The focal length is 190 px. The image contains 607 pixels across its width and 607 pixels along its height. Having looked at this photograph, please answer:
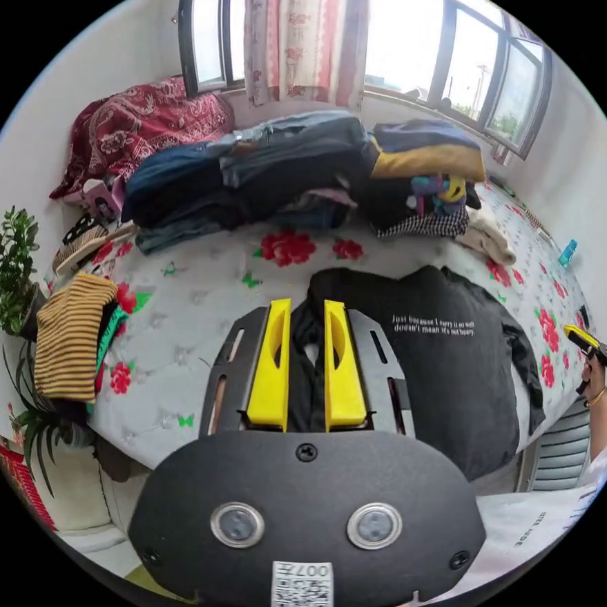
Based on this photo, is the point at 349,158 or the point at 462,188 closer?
the point at 462,188

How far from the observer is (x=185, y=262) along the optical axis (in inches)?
21.79

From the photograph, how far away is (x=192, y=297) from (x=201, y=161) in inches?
17.25

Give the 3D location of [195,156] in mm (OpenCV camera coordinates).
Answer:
(-377, -498, 489)

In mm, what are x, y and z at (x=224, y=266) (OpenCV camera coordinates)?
(-232, -107, 540)

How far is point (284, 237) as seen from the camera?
0.604 metres

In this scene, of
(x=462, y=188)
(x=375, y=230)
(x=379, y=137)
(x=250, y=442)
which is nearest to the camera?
(x=250, y=442)

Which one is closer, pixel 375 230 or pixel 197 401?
pixel 197 401

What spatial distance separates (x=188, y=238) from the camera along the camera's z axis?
0.606 metres

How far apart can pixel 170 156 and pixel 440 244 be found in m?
1.116

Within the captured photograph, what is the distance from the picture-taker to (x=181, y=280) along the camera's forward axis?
515 mm

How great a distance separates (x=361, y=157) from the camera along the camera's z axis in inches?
14.97

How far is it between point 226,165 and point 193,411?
0.569 meters

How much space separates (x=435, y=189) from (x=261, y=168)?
0.426 meters

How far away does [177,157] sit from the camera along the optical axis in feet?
1.664

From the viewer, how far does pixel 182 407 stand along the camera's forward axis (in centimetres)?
34.1

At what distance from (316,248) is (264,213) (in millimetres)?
192

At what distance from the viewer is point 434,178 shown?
1.054 feet

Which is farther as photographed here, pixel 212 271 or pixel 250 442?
pixel 212 271

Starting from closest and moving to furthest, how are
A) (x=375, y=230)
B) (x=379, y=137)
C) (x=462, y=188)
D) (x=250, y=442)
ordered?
(x=250, y=442)
(x=462, y=188)
(x=379, y=137)
(x=375, y=230)

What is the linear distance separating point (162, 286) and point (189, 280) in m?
0.097

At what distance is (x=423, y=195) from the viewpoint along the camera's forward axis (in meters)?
0.413

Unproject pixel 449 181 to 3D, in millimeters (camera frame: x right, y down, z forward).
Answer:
(327, -275, 309)
